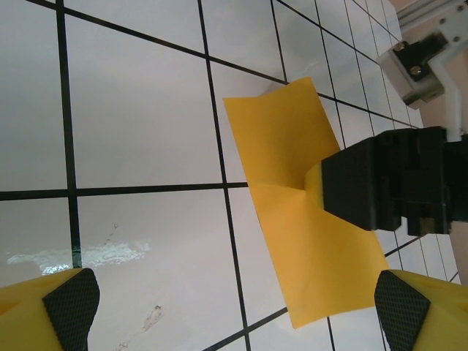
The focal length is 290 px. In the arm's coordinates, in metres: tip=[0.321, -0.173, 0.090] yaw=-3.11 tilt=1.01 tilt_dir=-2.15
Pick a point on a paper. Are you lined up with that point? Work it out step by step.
Paper: pixel (285, 146)
Where the gripper would land if lowered straight down: (130, 276)
Offset right in the image: about 0.124 m
Offset up in the image: about 0.107 m
Image right, in the arm's axes = (cos(yaw), sin(yaw)) = (cos(-3.11), sin(-3.11)) = (-1.000, -0.032)
Image up, in the arm's axes = (-sin(yaw), cos(yaw)) = (0.032, -1.000)
Move = offset right * image right + offset up * image up = 0.124 * (-1.000, -0.032) + 0.107 * (0.032, -1.000) = (-0.121, -0.111) m
New position = tip + move = (0.321, -0.173) + (-0.121, -0.111) = (0.200, -0.284) m
Length of the move = sqrt((-0.121)^2 + (-0.111)^2) = 0.164 m
Lined up (within 0.02 m)? 0.164 >= 0.02, so no
